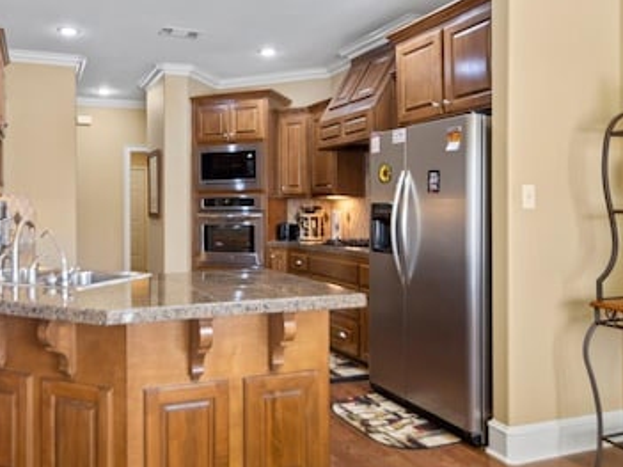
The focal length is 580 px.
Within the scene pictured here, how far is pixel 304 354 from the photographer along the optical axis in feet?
8.09

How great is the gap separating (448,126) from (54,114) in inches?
145

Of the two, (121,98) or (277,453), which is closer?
(277,453)

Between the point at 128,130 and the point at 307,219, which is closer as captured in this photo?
the point at 307,219

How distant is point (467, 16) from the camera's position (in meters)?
3.39

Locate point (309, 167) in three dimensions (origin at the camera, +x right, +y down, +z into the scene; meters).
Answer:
(-0.04, -0.66, 5.79)

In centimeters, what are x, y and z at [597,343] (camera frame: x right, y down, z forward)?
(147, 57, 342)

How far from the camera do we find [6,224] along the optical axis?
3809mm

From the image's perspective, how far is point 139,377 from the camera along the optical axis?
2114 millimetres

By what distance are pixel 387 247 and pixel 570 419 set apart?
1.31m

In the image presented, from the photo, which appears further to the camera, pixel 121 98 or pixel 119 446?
pixel 121 98

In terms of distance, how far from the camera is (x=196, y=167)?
5.82 metres

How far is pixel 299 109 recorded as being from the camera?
19.2 ft

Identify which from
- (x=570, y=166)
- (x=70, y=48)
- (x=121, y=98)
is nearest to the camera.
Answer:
(x=570, y=166)

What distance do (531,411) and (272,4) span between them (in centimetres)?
302

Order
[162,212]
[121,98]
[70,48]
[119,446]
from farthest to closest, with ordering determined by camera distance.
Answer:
[121,98], [162,212], [70,48], [119,446]

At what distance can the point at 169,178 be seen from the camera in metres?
5.75

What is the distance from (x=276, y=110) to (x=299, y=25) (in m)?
1.31

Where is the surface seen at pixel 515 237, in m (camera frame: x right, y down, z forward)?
(0.98, 0.01, 3.09)

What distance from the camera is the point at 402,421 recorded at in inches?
141

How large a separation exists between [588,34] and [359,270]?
7.04ft

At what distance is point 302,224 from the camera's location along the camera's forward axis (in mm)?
6086

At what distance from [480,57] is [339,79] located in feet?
9.26
